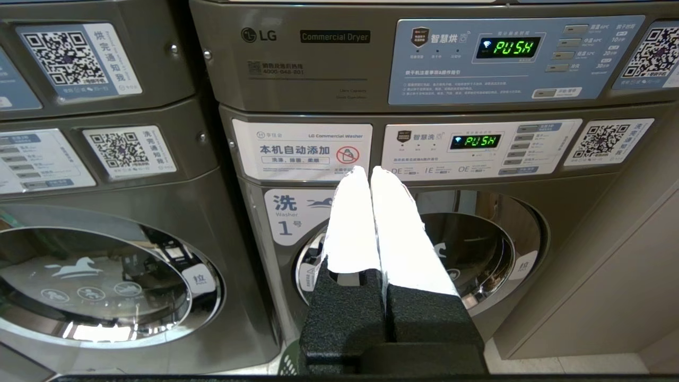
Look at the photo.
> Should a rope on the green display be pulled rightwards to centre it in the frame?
No.
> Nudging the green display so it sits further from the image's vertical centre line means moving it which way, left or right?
Right.
